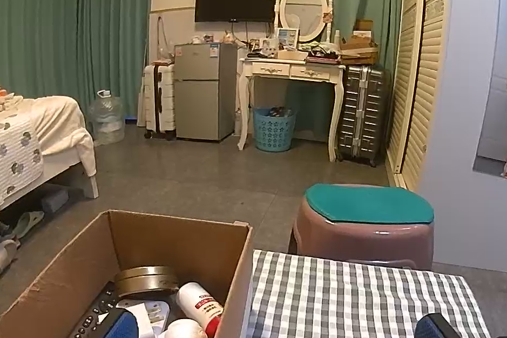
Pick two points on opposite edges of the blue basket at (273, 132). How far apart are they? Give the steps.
True span ≈ 30.6 cm
Opposite edges: (254, 128), (293, 132)
Span in pixels = sqrt((293 - 254)^2 + (132 - 128)^2) = 39 px
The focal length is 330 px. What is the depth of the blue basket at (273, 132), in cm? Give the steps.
Depth = focal length * true span / span in pixels = 330 * 30.6 / 39 = 258.9 cm
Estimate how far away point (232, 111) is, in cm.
278.8
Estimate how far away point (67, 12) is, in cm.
254.0
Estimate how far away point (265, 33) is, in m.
2.519
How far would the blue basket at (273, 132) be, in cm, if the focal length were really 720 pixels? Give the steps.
Depth = focal length * true span / span in pixels = 720 * 30.6 / 39 = 564.9 cm
